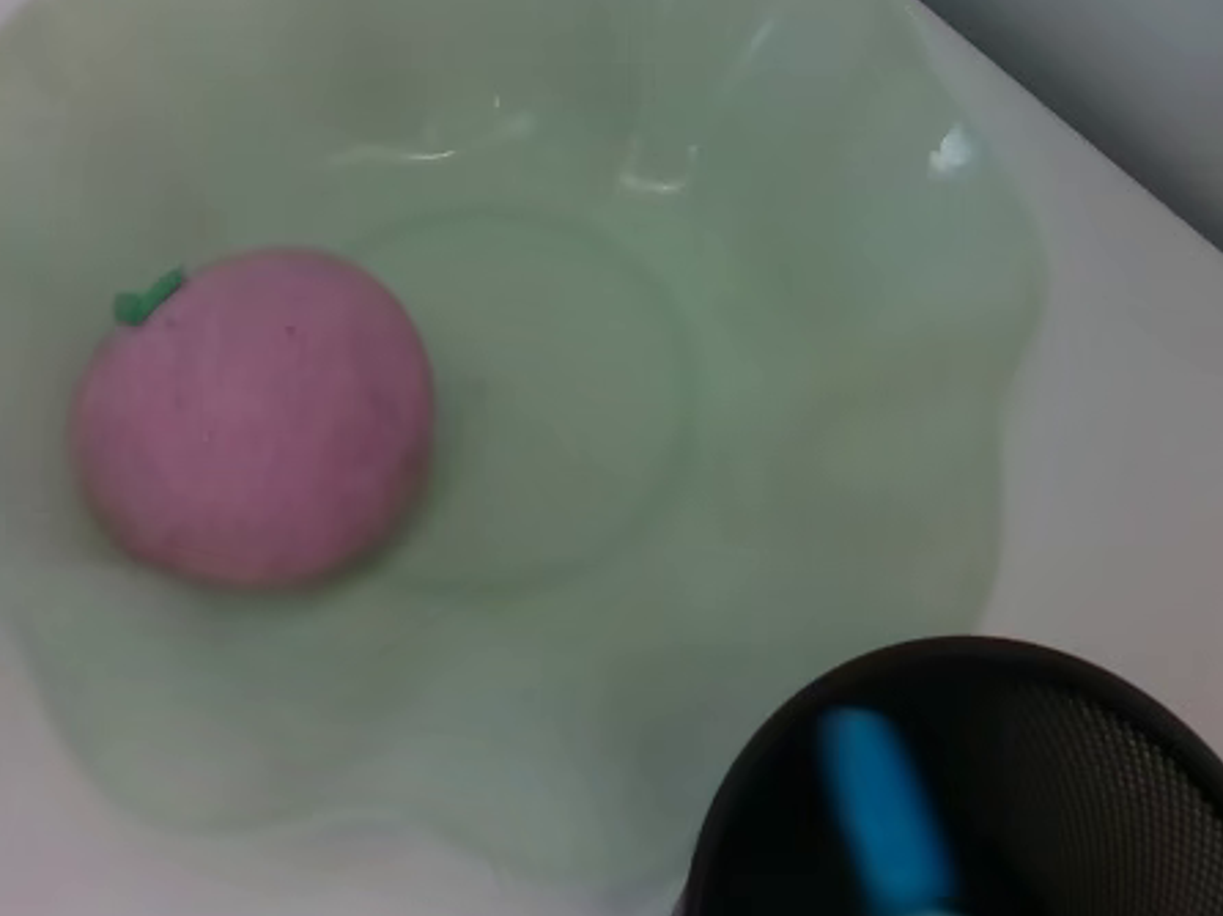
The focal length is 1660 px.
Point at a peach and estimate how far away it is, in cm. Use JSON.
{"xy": [256, 412], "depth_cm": 29.2}
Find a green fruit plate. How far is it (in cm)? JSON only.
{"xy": [802, 190], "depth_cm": 36.2}
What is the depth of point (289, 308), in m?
0.300
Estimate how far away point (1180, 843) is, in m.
0.234
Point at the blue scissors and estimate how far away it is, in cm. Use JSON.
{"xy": [900, 868], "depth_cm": 23.1}
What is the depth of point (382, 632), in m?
0.332
